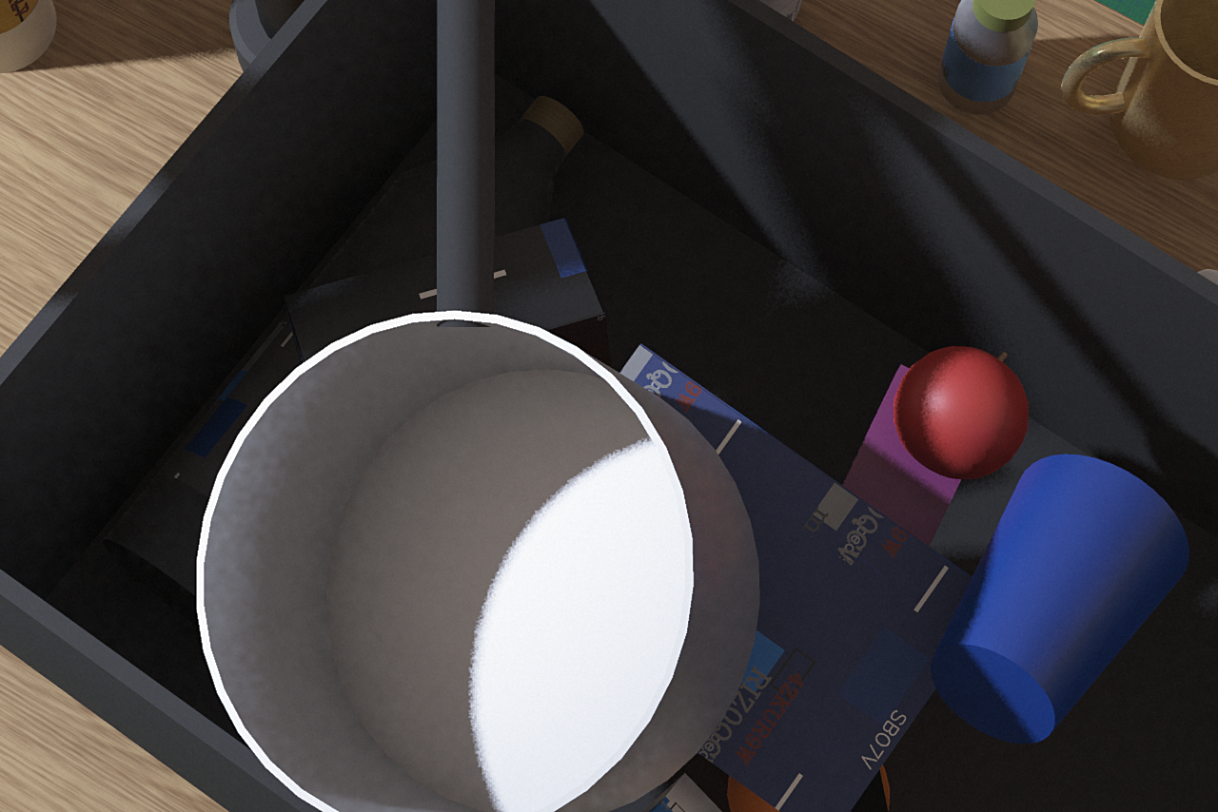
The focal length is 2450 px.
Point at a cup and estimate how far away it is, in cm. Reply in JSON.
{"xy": [1056, 595], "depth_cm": 96.8}
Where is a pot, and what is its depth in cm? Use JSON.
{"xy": [473, 545], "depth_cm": 103.8}
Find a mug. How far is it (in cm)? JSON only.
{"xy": [1161, 89], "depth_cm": 122.6}
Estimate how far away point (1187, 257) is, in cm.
127.9
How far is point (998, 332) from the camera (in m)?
1.184
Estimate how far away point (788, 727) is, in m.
1.032
